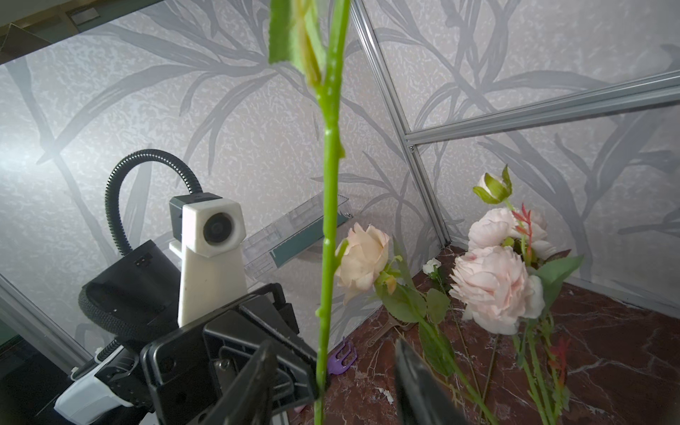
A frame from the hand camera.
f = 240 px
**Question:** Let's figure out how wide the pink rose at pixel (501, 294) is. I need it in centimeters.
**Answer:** approximately 6.2 cm

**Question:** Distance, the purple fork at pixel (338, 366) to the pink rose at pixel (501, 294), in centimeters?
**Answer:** approximately 59.4 cm

